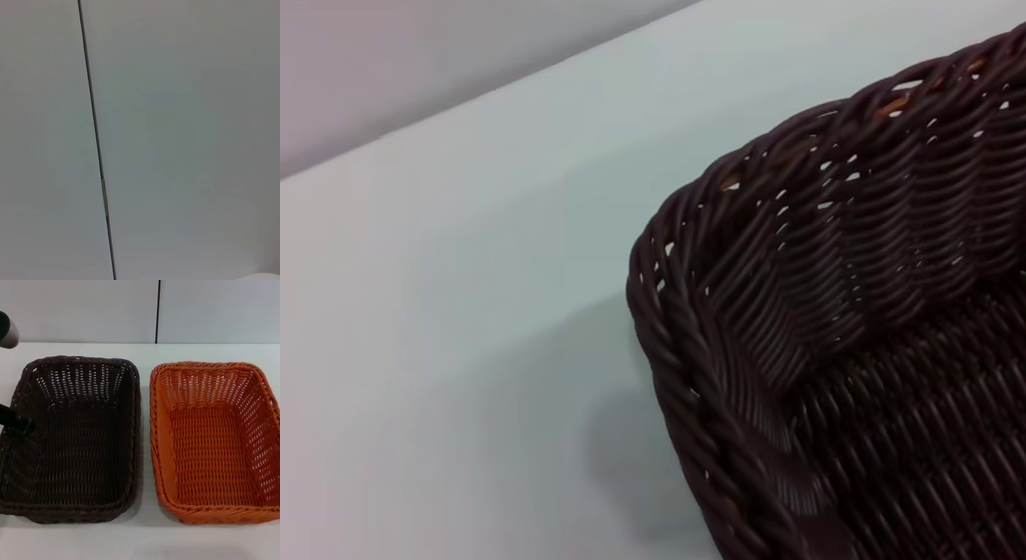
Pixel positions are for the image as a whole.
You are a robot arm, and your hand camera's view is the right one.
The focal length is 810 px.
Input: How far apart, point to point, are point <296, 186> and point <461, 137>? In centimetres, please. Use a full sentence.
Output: The actual distance between point <296, 186> and point <461, 137> is close to 8.3 centimeters.
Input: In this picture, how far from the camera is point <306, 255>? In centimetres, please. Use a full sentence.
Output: The distance between the camera and point <306, 255> comes out to 37.2 centimeters.
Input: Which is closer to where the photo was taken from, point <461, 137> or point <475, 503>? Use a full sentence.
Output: The nearer to the camera, of point <461, 137> and point <475, 503>, is point <475, 503>.
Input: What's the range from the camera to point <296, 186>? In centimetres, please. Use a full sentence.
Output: In this image, the depth of point <296, 186> is roughly 39.5 centimeters.
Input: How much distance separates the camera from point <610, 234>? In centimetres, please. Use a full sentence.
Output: By my estimate, point <610, 234> is 35.4 centimeters from the camera.
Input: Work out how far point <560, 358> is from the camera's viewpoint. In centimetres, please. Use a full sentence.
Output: Measured from the camera, point <560, 358> is 32.8 centimeters away.
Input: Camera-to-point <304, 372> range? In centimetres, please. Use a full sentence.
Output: The distance from the camera to point <304, 372> is 34.1 centimeters.
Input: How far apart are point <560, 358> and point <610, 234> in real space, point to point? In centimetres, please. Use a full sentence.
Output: The vector from point <560, 358> to point <610, 234> has a length of 6.1 centimeters.
